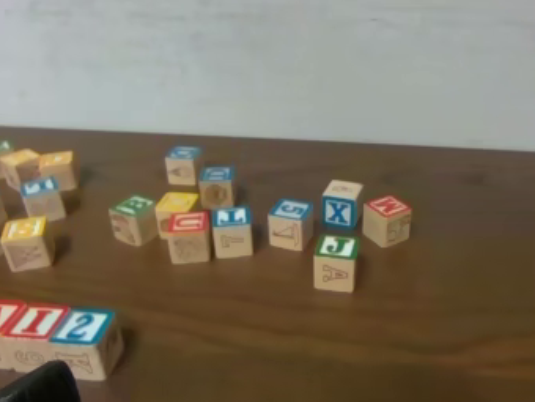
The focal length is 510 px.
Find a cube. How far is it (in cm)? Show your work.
Position in the image: (386, 210)
Endpoints: (385, 247), (389, 196)
Size in pixels = sqrt((389 - 385)**2 + (247 - 196)**2) = 51 px
Real size ~ 4.3 cm
Distance from the camera = focal length * real size / size in pixels = 510 * 4.3 / 51 = 43.0 cm
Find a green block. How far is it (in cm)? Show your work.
Position in the image: (340, 248)
Endpoints: (317, 244), (357, 249)
Size in pixels = sqrt((357 - 317)**2 + (249 - 244)**2) = 40 px
Real size ~ 3.0 cm
Distance from the camera = focal length * real size / size in pixels = 510 * 3.0 / 40 = 38.2 cm
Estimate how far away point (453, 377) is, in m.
0.31
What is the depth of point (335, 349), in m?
0.33
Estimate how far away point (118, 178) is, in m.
0.54
